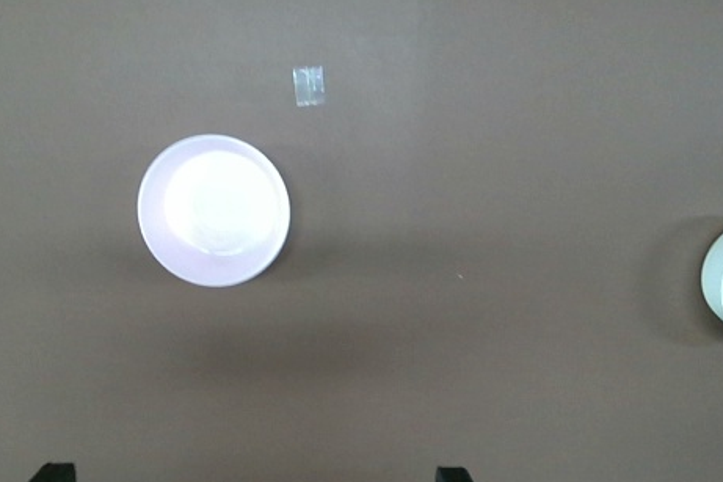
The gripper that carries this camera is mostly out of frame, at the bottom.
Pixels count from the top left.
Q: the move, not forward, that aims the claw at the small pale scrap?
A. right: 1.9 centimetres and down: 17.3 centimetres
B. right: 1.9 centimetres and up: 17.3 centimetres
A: B
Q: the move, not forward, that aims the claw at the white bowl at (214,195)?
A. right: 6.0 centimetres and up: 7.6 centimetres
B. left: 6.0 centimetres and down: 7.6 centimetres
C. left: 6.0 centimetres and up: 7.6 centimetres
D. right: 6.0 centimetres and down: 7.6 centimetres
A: C
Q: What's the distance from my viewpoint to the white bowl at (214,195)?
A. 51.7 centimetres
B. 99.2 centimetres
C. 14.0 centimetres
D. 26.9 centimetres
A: A
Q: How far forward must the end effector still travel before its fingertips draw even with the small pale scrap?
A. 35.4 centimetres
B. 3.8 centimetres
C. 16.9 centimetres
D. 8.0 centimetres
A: A
